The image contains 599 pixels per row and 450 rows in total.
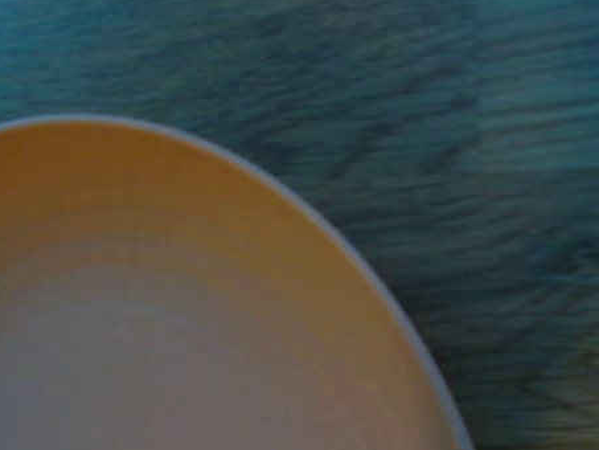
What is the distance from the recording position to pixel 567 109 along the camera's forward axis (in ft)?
0.567

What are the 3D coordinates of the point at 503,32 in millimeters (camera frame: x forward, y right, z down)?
(178, 46, -43)

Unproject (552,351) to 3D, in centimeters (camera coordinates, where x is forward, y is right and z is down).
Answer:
(17.4, 5.5, 2.7)

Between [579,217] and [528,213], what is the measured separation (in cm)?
1.0

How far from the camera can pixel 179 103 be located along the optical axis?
0.207 metres

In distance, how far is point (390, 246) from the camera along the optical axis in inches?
7.32

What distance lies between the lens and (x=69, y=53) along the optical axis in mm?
219

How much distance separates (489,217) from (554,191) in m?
0.015

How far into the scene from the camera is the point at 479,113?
179 millimetres

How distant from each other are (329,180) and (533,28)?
57 mm

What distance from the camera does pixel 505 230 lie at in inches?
6.98

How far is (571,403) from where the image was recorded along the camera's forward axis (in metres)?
0.173

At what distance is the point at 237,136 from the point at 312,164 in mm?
22

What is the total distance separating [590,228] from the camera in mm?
171

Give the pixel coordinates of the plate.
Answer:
[140, 351]
